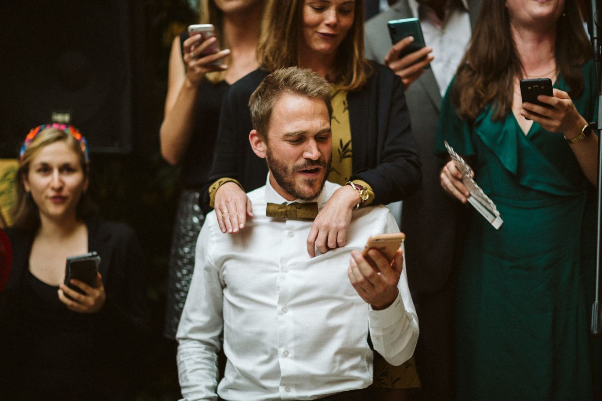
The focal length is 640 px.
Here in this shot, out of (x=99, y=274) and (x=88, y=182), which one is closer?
(x=99, y=274)

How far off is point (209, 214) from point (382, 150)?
575mm

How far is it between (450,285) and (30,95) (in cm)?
191

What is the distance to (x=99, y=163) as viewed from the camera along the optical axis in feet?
11.2

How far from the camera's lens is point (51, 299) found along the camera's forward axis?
232 centimetres

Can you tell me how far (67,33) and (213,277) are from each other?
1.48 m

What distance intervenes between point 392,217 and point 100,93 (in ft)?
5.01

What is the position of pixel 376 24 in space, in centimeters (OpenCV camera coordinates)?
(30, -70, 254)

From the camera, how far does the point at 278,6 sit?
204 cm

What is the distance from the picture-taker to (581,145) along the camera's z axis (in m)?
1.88

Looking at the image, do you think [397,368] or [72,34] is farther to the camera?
[72,34]

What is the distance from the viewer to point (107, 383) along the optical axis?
2311 millimetres

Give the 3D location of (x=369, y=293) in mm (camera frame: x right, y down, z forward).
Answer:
(166, 224, 1538)

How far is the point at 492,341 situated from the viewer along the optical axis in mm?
2041

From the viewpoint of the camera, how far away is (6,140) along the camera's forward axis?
269 cm

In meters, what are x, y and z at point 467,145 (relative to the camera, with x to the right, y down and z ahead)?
(0.56, -0.18, 2.13)

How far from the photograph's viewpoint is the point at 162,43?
3404 mm

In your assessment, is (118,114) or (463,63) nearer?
(463,63)

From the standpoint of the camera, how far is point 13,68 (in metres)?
2.74

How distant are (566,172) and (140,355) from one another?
1.75 m

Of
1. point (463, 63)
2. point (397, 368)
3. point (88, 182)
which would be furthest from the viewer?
point (88, 182)

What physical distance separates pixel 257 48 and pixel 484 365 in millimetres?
1270

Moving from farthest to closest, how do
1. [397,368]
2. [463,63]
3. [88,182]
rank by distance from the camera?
[88,182] → [463,63] → [397,368]
